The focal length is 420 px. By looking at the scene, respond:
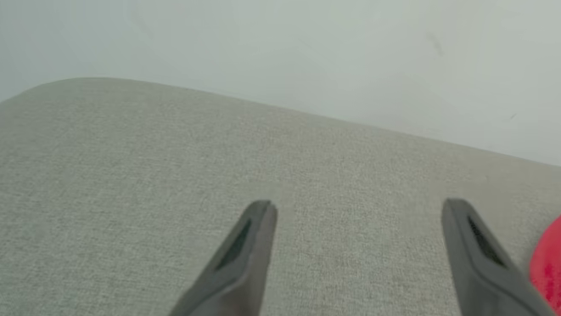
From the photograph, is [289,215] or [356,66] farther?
[356,66]

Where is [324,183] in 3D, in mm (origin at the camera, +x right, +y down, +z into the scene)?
(35, 21, 331)

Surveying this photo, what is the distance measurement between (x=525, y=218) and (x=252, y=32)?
0.44m

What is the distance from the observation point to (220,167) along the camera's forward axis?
0.34m

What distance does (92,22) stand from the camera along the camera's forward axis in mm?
639

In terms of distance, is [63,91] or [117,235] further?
[63,91]

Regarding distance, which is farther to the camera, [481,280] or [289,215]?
[289,215]

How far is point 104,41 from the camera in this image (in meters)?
0.65

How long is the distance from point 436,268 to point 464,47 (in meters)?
0.42

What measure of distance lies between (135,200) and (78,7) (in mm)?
458

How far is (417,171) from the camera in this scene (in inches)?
14.45

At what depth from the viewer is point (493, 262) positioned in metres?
0.08

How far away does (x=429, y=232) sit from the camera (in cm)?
29.1

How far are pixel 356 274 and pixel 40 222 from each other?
0.625ft

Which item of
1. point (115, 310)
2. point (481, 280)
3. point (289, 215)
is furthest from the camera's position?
point (289, 215)

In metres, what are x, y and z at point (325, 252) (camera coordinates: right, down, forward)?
(0.028, 0.060, 0.265)

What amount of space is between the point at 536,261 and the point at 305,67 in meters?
0.44

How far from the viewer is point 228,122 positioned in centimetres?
41.2

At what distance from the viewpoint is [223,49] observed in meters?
0.62

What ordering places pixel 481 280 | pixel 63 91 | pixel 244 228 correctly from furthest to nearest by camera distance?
pixel 63 91 > pixel 244 228 > pixel 481 280

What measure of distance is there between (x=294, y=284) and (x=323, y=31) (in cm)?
42.8

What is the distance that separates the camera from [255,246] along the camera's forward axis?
0.292 feet

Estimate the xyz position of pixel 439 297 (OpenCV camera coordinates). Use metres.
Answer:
(0.095, 0.084, 0.241)
